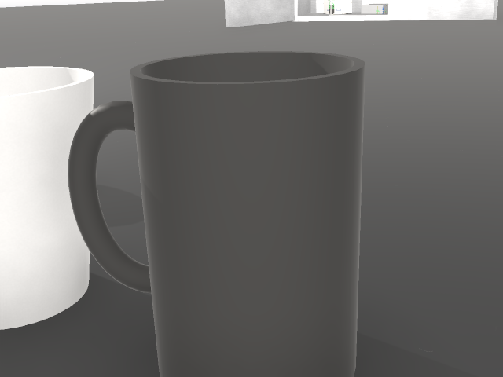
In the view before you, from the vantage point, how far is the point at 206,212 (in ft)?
0.52

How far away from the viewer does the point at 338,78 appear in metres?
0.15

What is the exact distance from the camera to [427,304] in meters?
0.24

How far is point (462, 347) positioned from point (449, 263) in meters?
0.07

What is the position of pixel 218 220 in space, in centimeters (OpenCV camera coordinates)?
(-0.9, 0.8, 15.9)

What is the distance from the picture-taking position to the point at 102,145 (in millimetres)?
499

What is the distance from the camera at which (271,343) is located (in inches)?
6.70

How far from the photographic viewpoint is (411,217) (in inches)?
12.97

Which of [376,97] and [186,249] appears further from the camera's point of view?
[376,97]

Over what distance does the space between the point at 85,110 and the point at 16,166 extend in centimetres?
3.6

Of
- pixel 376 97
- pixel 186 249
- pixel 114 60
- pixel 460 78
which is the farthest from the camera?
pixel 114 60

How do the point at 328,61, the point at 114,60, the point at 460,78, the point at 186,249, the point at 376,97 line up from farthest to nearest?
the point at 114,60
the point at 460,78
the point at 376,97
the point at 328,61
the point at 186,249

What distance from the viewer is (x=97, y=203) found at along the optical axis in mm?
218

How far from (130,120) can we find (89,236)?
1.97 inches

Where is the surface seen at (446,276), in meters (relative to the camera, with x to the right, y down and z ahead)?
(0.087, 0.039, 0.265)

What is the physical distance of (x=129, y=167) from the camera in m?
0.44

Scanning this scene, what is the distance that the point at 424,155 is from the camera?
0.44 m

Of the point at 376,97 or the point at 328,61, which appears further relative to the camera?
the point at 376,97

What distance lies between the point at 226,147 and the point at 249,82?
0.02 metres

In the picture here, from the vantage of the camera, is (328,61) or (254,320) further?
(328,61)

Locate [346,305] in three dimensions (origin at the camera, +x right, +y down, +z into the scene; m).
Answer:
(0.029, 0.036, 0.183)

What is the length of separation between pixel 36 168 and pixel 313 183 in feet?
0.36

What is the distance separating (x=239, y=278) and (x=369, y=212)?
7.47 inches
